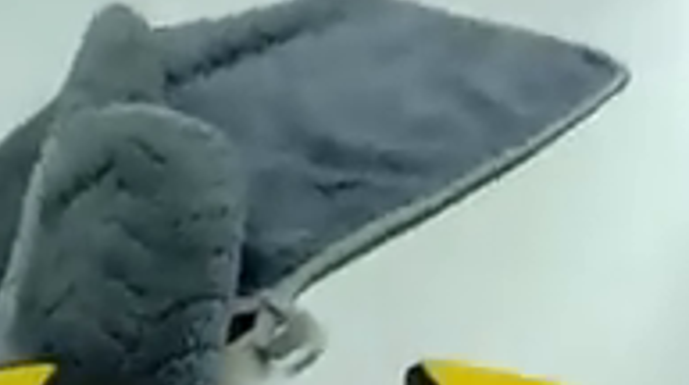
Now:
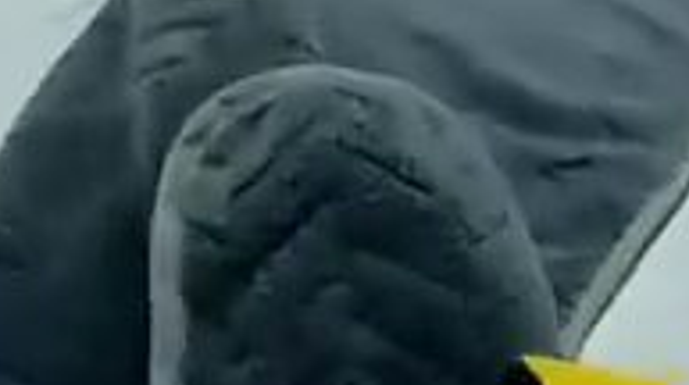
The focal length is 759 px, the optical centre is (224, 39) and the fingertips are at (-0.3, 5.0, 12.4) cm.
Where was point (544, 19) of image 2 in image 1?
[387, 93]
